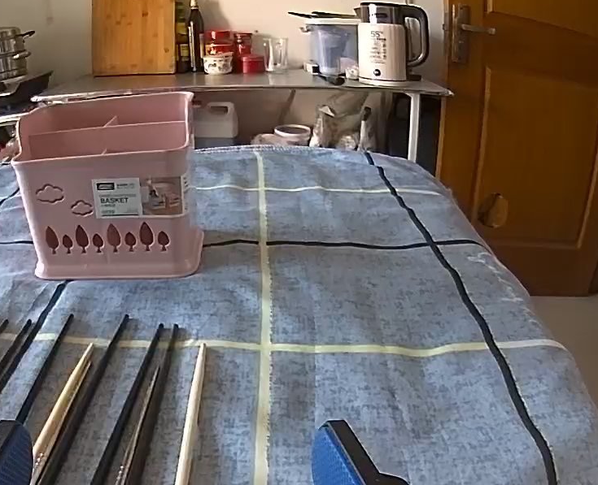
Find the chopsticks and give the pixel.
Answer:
[98,475]

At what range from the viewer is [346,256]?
1.483 ft

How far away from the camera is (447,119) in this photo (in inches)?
59.97

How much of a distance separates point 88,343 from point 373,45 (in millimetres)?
1247

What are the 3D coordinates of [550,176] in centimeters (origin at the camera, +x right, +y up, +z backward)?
(91.1, 25.1, -162.1)

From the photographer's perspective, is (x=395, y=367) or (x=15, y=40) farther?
(x=15, y=40)

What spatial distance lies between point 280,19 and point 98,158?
1.52 meters

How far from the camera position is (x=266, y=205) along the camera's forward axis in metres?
0.56

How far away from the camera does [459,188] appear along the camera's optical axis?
1625 mm

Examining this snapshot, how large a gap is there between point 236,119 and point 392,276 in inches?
55.88

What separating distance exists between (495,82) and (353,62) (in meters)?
0.47

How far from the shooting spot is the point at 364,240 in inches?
19.14

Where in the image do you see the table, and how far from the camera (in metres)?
[376, 286], 0.403 metres

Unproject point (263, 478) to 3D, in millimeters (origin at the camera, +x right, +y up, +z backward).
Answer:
(-14, -117, -231)

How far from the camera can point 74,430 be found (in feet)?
0.81

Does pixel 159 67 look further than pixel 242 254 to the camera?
Yes

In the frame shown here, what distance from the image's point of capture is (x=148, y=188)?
38.0 centimetres

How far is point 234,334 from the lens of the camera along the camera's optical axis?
13.30 inches

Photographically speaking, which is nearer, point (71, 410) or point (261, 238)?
point (71, 410)
